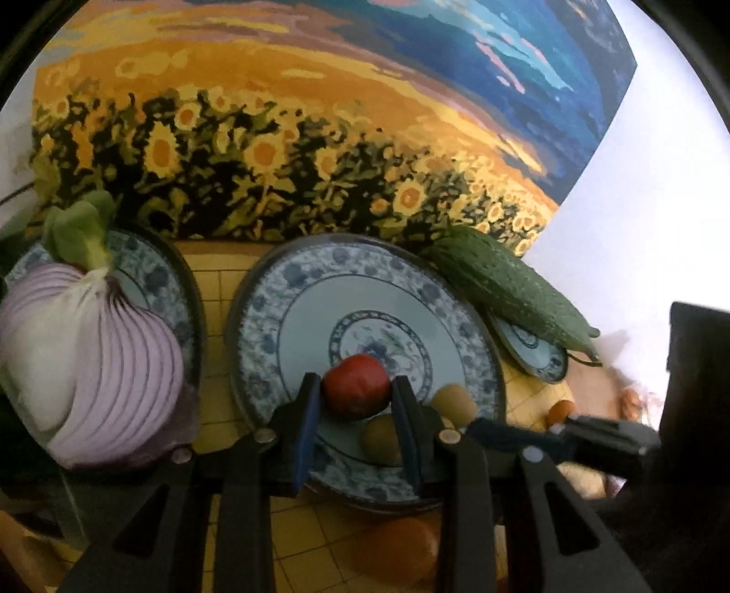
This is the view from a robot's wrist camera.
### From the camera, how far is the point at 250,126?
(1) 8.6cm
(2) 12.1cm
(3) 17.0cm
2

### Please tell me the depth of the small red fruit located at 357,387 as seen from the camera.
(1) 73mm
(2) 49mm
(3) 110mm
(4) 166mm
3

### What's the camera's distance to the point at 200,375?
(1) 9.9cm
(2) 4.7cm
1

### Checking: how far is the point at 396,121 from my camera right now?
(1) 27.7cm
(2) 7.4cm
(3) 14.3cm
3

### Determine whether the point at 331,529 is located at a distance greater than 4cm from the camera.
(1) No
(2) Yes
2

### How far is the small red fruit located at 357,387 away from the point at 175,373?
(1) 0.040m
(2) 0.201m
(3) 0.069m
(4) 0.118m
3

